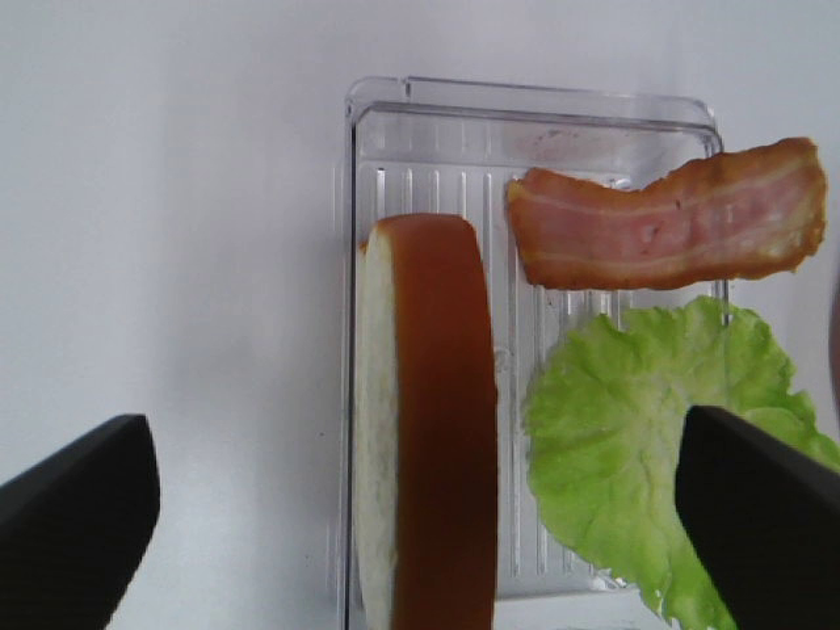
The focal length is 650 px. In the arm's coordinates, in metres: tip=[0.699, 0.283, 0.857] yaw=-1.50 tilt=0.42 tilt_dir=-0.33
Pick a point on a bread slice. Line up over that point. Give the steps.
Bread slice: at (427, 421)
Where the gripper would land: (416, 456)
Error right in the picture: about 0.001 m
Error up in the picture: about 0.007 m
Picture right, in the arm's axes = (cos(yaw), sin(yaw)) = (cos(-1.50), sin(-1.50)) = (0.071, -0.997)
Picture up, in the arm's axes = (-sin(yaw), cos(yaw)) = (0.997, 0.071)
Move = error right * picture right + error up * picture up = 0.001 * (0.071, -0.997) + 0.007 * (0.997, 0.071) = (0.007, -0.001) m
Goal = tip + move = (0.699, 0.283) + (0.007, -0.001) = (0.706, 0.282) m
Distance to move = sqrt(0.007^2 + (-0.001)^2) = 0.007 m
Lined up already (within 0.02 m)? 0.007 < 0.02, so yes
